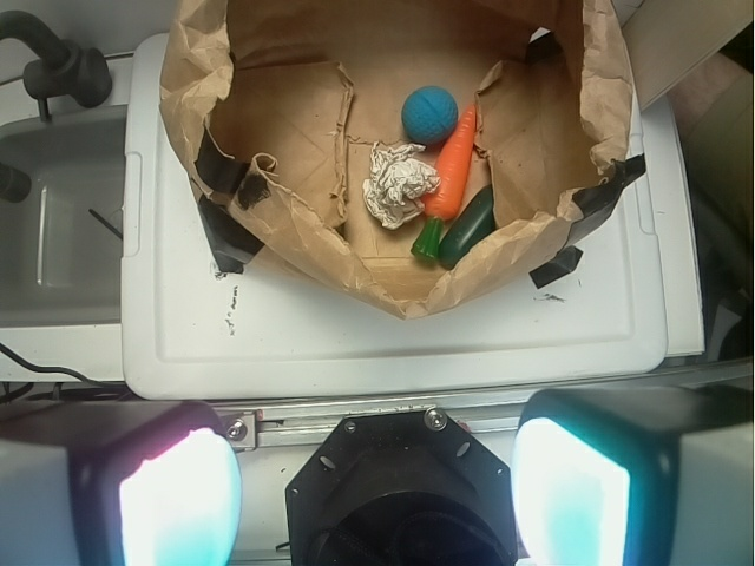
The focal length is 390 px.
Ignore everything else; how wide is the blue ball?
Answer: 0.038 m
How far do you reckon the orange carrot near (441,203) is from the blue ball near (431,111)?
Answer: 0.062 m
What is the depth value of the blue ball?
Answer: 0.260 m
